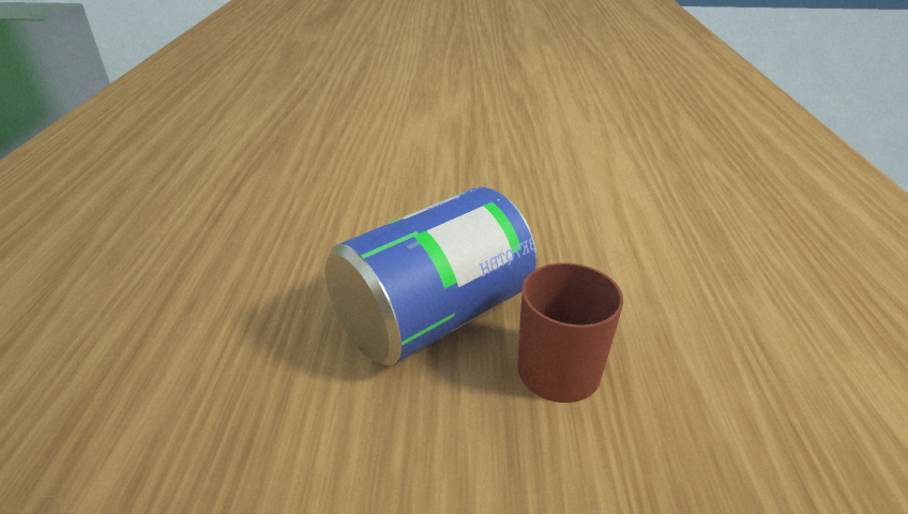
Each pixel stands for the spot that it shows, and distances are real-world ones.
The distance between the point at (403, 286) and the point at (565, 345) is 8.7 cm.
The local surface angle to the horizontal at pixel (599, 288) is 89 degrees.
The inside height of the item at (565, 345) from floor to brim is 5.6 cm.
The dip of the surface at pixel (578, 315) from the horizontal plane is 88 degrees.
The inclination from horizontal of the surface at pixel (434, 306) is 74 degrees.
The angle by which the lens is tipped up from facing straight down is 54 degrees.
